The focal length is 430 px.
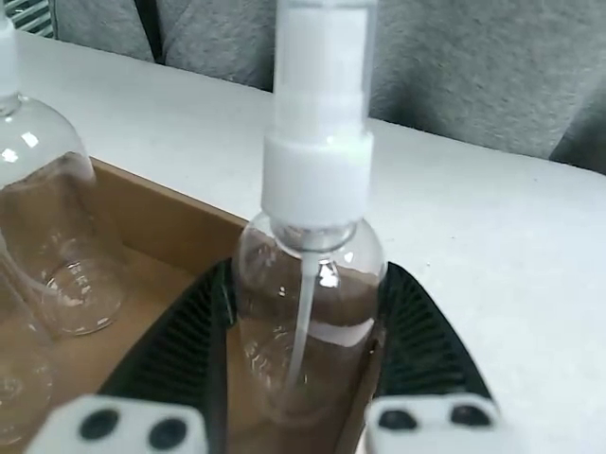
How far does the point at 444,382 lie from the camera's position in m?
0.09

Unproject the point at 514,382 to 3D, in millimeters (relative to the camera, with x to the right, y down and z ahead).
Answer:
(92, 71, 197)

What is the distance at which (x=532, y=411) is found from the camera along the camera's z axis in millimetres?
188

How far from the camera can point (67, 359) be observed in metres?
0.18

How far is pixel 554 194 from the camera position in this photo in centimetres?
29.5

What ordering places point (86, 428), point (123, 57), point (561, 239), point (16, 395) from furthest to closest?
point (123, 57)
point (561, 239)
point (16, 395)
point (86, 428)

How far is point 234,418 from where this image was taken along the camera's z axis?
169 mm

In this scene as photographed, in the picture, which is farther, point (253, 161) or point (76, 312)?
point (253, 161)

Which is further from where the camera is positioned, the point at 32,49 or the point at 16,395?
the point at 32,49

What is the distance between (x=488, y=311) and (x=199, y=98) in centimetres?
25.5

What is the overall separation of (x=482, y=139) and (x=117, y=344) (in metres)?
0.27

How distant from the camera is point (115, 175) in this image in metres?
0.17

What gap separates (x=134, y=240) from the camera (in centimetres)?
20.5

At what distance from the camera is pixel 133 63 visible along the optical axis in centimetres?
35.8

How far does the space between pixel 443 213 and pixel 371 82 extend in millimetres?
114

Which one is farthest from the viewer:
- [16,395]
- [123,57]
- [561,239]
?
[123,57]

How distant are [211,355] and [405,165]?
0.760ft

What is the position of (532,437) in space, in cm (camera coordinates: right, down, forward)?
(9.2, 8.9, 18.0)

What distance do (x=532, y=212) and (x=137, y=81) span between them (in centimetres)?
30.8

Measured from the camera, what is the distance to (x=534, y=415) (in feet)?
0.61

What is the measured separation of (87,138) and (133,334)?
16.1cm

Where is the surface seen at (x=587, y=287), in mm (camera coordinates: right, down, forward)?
(155, 34, 242)

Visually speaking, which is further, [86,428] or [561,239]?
[561,239]
